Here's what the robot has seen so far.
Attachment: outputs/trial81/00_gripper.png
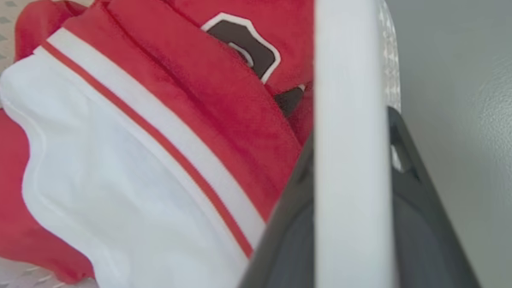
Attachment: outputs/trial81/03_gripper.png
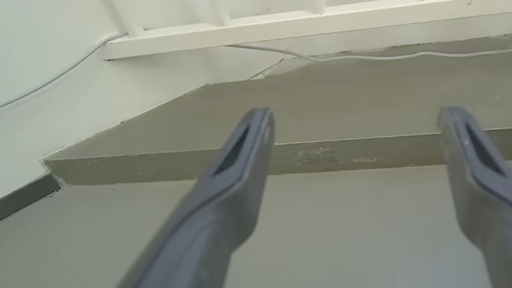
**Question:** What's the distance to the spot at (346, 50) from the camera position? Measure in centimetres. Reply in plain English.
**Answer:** Maybe 96.5cm.

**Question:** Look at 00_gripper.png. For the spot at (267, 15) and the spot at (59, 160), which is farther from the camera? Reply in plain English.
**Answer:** That's the spot at (59, 160).

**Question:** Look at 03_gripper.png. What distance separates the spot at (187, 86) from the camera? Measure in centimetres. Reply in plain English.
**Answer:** It's roughly 102.4cm from the lens.

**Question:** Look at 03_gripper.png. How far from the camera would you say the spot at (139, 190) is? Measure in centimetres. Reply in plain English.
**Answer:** Looks like 90.9cm.

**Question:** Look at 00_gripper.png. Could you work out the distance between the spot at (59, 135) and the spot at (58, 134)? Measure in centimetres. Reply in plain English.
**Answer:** Straight line: 0.1cm.

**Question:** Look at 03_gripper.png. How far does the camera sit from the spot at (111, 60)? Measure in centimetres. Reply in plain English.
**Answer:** I'd say 91.4cm.

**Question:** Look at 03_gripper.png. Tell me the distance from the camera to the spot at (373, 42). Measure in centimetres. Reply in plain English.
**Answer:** The depth is 93.3cm.

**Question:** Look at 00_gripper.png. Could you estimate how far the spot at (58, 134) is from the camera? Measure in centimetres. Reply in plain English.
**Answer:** 18.5cm, roughly.

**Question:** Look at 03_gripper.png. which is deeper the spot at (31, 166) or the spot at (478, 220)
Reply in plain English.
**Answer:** Probably the spot at (31, 166).

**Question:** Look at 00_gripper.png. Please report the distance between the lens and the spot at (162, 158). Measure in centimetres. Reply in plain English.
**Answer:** Its depth is about 16.0cm.

